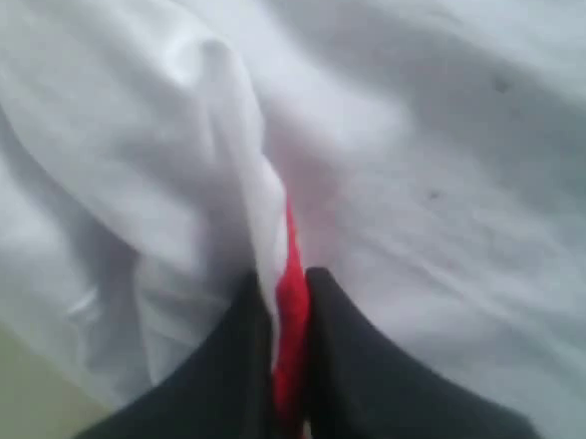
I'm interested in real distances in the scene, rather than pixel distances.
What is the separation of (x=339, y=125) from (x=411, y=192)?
2.9 centimetres

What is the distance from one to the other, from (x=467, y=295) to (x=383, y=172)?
43 millimetres

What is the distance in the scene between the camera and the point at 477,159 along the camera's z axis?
14.0cm

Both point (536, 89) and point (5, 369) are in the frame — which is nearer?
point (536, 89)

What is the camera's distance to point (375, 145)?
14.2 centimetres

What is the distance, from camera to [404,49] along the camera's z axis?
0.137 meters

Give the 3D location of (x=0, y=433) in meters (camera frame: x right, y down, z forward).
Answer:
(-0.101, 0.074, 0.173)

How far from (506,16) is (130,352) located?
14.7cm

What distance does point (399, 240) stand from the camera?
14.7 centimetres

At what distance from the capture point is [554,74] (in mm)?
131

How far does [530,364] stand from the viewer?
147 millimetres

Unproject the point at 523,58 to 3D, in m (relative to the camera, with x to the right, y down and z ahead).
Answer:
(0.061, -0.043, 0.132)

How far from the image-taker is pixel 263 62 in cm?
14.1

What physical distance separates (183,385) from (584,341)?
0.122m

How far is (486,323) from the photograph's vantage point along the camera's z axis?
0.481ft

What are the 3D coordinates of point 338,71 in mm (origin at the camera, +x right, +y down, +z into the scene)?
(13, -43, 141)

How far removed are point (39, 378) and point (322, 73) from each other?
0.137 m

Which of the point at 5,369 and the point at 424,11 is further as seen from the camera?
the point at 5,369

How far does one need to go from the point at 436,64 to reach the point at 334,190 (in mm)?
45

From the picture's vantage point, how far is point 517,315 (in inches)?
5.71
